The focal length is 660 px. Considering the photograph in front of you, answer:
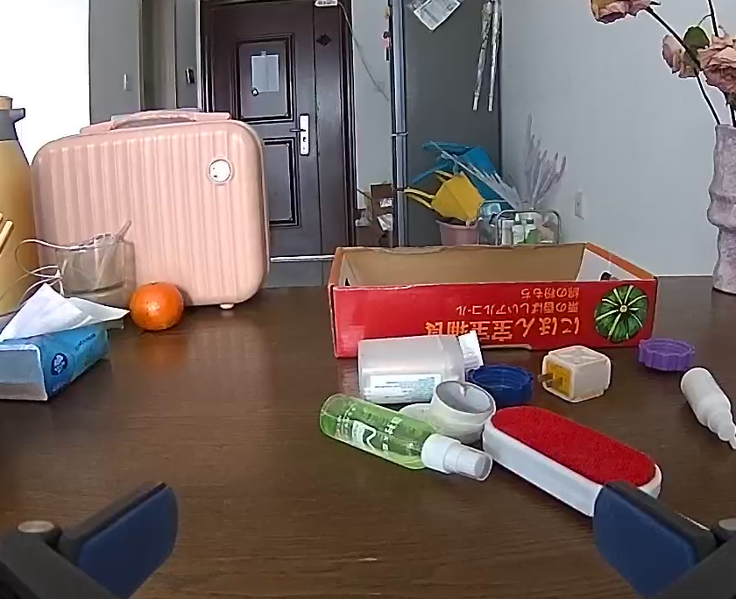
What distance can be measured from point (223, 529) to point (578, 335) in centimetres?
41.2

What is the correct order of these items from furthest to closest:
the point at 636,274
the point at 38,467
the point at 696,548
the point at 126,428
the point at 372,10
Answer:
1. the point at 372,10
2. the point at 636,274
3. the point at 126,428
4. the point at 38,467
5. the point at 696,548

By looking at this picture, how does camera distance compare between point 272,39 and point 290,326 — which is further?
point 272,39

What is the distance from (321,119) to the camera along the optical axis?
493.2 centimetres

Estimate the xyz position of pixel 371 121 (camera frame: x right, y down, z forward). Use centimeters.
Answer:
(1.9, -137.3, 494.3)

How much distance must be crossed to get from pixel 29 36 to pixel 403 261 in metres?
2.727

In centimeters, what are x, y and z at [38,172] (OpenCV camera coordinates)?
(-42.1, -16.5, 75.2)

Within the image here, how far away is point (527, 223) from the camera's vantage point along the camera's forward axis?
88.26 inches

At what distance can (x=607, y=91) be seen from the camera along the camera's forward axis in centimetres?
184.6

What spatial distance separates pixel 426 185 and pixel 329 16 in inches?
90.64

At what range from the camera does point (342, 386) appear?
56.3 cm

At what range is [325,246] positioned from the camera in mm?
5156

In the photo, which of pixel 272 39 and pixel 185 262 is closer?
pixel 185 262

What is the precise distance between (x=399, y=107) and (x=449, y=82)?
0.964 ft

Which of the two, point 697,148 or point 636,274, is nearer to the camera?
point 636,274

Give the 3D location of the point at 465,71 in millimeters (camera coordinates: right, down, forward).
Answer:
(498, -1181, 3229)

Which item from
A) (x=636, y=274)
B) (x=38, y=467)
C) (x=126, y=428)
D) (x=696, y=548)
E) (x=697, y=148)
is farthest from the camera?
(x=697, y=148)

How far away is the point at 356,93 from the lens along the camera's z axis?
4885 millimetres

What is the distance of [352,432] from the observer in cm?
43.5

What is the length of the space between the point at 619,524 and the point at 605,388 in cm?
42.4

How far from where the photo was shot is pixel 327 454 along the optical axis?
0.440 m

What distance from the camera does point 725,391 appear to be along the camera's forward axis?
507 mm

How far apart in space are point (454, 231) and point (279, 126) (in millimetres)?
2418
